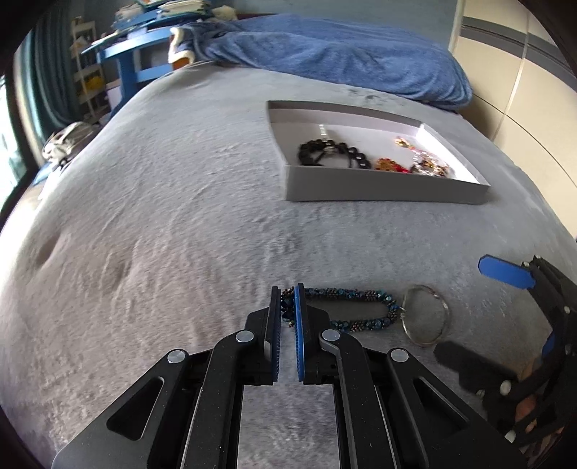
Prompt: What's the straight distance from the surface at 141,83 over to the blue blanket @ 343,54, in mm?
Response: 1547

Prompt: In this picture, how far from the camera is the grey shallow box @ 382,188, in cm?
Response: 18.6

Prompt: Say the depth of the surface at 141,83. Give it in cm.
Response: 114.2

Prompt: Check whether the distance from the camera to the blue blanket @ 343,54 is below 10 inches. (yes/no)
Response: No.

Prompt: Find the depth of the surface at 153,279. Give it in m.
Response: 0.129

